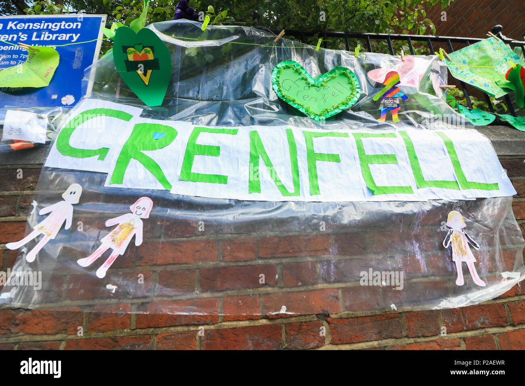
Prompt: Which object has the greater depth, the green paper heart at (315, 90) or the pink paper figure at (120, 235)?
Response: the green paper heart

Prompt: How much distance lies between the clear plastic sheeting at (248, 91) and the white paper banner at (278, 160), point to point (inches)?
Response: 12.6 in

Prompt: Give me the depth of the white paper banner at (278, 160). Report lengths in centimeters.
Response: 112.5 cm

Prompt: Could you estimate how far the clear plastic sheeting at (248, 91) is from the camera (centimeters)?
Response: 129.0 cm

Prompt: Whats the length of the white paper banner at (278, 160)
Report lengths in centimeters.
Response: 139.2 cm

